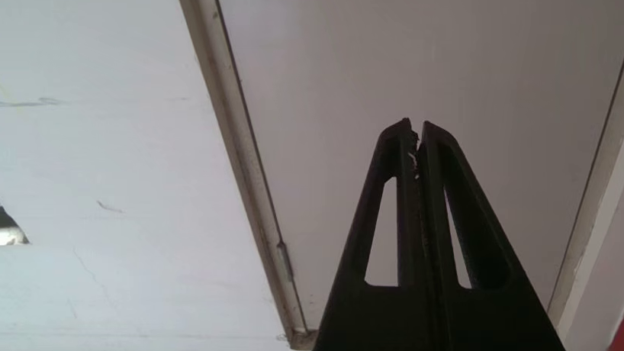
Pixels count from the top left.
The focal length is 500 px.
depth of the spot at (168, 2): 57.9 centimeters
the spot at (140, 60) z-depth: 63.6 centimeters
range delta the spot at (187, 305) minus the spot at (217, 165): 25.8 centimeters
the spot at (249, 185) depth from viewpoint: 79.8 centimeters
the spot at (1, 301) vs the spot at (239, 86) farther: The spot at (1, 301)
